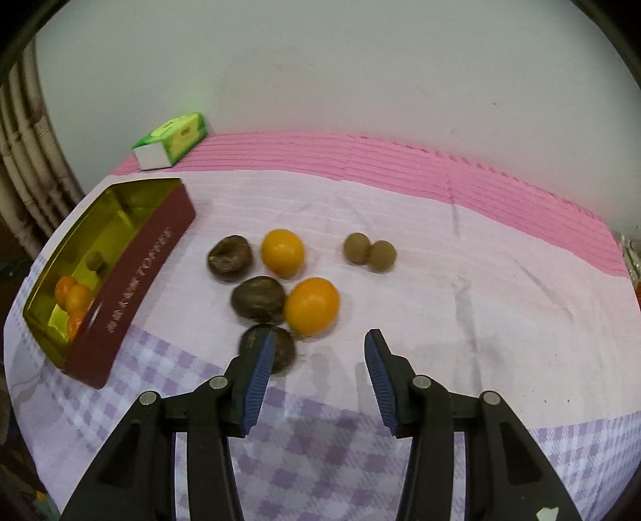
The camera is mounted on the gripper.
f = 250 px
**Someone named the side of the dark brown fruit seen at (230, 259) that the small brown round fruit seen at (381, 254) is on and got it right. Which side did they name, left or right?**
Right.

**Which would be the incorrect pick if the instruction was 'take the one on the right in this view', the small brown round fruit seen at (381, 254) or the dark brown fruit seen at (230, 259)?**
The dark brown fruit.

